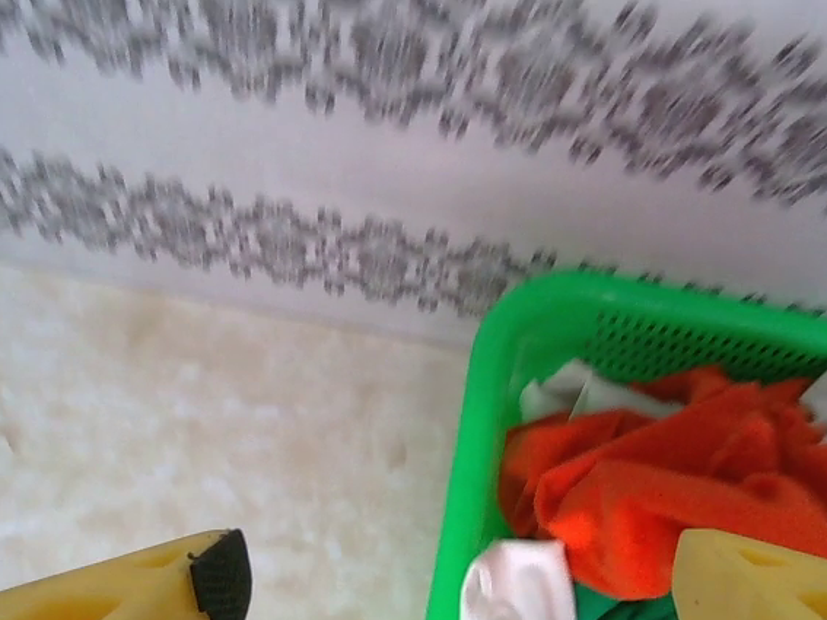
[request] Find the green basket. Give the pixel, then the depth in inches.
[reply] column 471, row 423, 10.2 inches
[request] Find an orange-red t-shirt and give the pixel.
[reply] column 693, row 482
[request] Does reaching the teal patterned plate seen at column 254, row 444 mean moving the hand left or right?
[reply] teal patterned plate not found
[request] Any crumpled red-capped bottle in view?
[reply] nope
